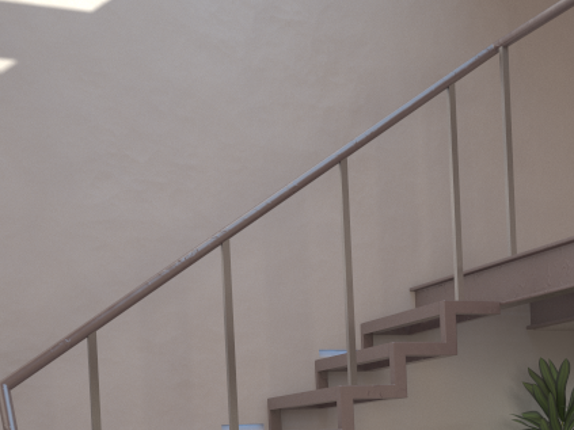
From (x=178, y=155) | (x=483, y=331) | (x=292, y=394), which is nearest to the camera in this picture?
(x=292, y=394)

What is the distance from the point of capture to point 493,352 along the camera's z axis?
6477 millimetres

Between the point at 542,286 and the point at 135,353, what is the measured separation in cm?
191

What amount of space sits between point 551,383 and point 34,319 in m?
2.52

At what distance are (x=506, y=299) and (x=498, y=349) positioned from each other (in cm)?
105

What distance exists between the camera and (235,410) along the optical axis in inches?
196

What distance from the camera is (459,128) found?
21.8ft

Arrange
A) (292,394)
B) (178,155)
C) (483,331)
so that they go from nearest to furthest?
(292,394) → (178,155) → (483,331)

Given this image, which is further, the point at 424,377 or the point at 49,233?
the point at 424,377

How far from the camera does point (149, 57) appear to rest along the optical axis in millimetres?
6133

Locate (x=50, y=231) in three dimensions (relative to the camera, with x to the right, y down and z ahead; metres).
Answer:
(-1.04, 0.09, 5.80)

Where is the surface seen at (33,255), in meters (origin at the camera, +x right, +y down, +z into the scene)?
(-1.11, 0.20, 5.76)

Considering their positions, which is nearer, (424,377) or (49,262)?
(49,262)

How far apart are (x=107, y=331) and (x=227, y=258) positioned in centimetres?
97

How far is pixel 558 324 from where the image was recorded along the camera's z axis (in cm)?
636

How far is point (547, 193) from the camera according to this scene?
22.2 ft

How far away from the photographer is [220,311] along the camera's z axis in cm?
600

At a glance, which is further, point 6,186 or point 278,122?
point 278,122

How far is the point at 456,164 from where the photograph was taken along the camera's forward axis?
18.2ft

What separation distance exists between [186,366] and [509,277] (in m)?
1.58

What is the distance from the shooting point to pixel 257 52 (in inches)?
249

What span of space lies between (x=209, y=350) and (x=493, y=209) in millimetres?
1756

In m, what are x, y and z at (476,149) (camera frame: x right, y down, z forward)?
(1.01, -0.34, 6.67)
